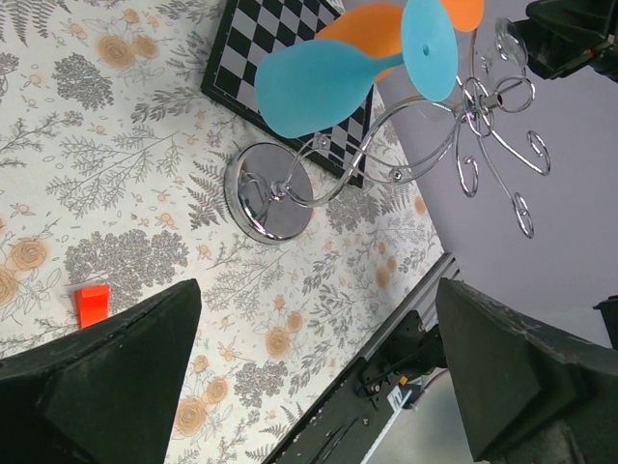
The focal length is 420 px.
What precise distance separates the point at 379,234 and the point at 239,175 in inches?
12.30

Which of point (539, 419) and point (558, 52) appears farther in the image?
point (558, 52)

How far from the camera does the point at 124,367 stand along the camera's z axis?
93 mm

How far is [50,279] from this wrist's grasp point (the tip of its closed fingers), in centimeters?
36.0

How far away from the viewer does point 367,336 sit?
696 millimetres

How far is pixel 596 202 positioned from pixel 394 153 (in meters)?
0.379

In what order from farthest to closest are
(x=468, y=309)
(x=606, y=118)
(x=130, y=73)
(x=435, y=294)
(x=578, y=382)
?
1. (x=435, y=294)
2. (x=606, y=118)
3. (x=130, y=73)
4. (x=468, y=309)
5. (x=578, y=382)

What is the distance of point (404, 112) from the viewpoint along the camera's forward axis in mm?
866

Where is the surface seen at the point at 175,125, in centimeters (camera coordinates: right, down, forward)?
(-16.7, -13.3, 52.6)

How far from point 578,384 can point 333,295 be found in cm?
59.9

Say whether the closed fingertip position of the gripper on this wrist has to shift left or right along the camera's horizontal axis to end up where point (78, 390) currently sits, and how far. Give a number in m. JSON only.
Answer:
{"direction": "left", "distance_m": 0.046}

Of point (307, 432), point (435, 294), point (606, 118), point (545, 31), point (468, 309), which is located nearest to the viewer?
point (468, 309)

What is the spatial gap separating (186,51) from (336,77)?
292mm

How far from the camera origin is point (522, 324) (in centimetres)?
9.5

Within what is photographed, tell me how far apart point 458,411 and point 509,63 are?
68.8cm

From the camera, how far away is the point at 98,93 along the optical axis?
0.469m

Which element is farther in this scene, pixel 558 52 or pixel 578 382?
pixel 558 52

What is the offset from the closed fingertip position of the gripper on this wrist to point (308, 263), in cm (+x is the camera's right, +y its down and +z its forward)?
(-0.4, 2.7, 48.6)

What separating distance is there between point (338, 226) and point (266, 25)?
33.1cm

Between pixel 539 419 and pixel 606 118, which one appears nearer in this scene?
pixel 539 419

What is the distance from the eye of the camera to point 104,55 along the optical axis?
48.1 cm

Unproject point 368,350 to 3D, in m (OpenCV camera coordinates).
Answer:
(0.100, 0.197, 0.687)

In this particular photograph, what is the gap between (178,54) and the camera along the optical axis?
0.547m

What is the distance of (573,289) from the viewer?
0.804 meters

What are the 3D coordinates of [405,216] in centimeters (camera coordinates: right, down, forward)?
(19.5, -3.2, 83.5)

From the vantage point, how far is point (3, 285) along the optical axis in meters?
0.380

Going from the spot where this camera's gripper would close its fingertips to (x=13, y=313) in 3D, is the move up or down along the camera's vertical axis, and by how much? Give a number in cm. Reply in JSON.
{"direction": "down", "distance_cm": 5.3}
